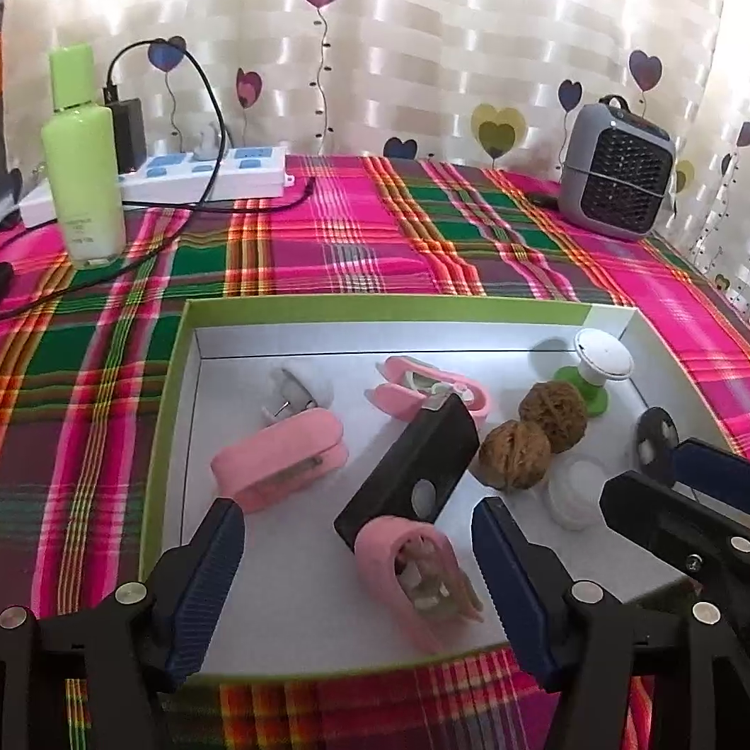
Input: wondering how long the pink case at (300, 448) is
Tell me briefly.
Output: Maybe 48 millimeters.
Input: Next: the plaid cloth at (17, 502) or the power strip, which is closer to the camera? Tell me briefly.
Output: The plaid cloth is closest.
Input: How much distance separates the camera from the pink case at (300, 448)? Tell me briefly.
Output: It's 144 millimeters away.
